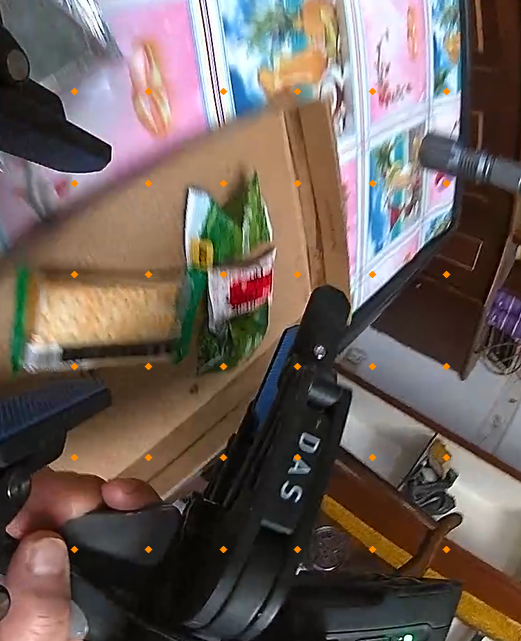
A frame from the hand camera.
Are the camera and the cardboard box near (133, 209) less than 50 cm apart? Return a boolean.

True

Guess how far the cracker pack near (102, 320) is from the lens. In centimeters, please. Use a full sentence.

From where the picture was taken, the cracker pack near (102, 320) is about 20 cm away.

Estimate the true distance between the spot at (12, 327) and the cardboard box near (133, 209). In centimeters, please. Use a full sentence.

A string stretched from the spot at (12, 327) to the cardboard box near (133, 209) would measure 9 cm.

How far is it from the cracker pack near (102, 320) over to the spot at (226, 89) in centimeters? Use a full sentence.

The estimated distance from the spot at (226, 89) to the cracker pack near (102, 320) is 15 cm.

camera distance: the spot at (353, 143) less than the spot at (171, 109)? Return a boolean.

False

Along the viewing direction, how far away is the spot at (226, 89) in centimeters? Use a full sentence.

The distance between the lens and the spot at (226, 89) is 22 cm.

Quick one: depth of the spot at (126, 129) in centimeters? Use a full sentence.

Along the camera's viewing axis, the spot at (126, 129) is 19 cm out.

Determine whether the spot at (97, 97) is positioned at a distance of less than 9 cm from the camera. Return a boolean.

False

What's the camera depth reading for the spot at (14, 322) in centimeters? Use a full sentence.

The camera's distance to the spot at (14, 322) comes out to 18 cm.

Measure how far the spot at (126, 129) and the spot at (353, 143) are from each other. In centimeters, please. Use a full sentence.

The spot at (126, 129) and the spot at (353, 143) sit about 21 cm from each other.

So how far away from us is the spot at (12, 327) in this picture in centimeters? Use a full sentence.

The spot at (12, 327) has a depth from the camera of 19 cm.

